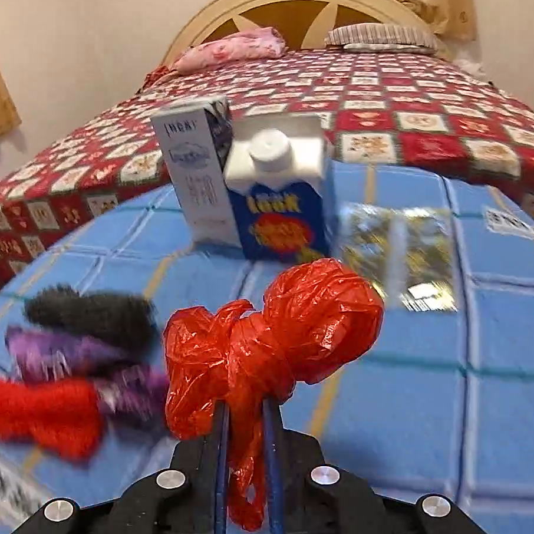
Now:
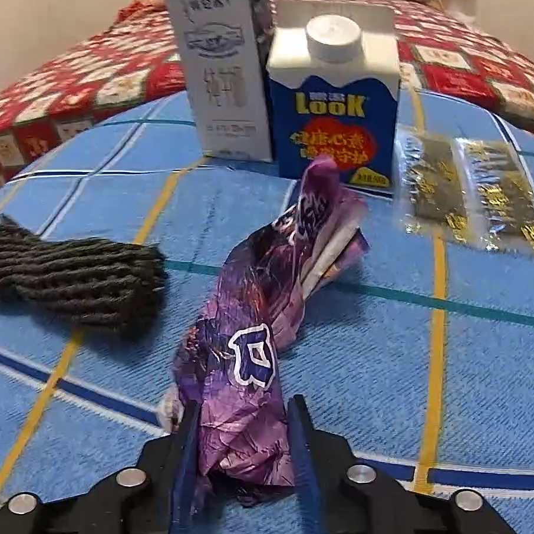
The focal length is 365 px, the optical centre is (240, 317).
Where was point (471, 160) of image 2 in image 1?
[406, 229]
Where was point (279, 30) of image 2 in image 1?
[236, 144]
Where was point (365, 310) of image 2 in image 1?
hidden
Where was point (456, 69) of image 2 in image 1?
[432, 133]
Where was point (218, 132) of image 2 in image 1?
[201, 224]
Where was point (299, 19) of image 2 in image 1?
[249, 134]
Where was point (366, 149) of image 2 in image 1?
[305, 235]
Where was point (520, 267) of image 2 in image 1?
[425, 320]
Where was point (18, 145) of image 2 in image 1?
[53, 211]
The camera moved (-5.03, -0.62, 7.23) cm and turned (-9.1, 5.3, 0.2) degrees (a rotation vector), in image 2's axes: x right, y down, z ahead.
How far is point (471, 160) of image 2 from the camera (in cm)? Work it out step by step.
Match in image 1: (406, 229)
Lens distortion: too large to triangulate
Estimated depth ≈ 20.3 cm
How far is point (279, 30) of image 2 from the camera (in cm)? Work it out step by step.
Match in image 1: (236, 144)
Lens distortion: too large to triangulate
Estimated depth ≈ 16.3 cm
